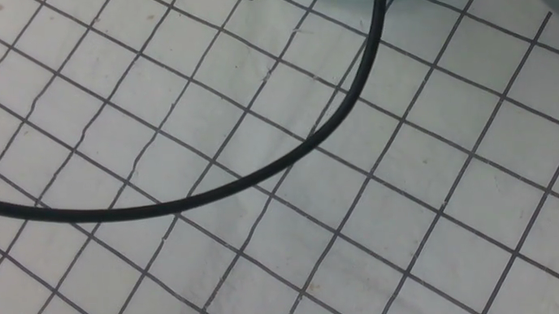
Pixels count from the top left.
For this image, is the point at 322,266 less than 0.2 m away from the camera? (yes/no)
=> No
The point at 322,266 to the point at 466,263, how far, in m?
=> ~0.085 m
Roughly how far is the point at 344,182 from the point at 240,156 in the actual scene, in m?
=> ~0.073 m
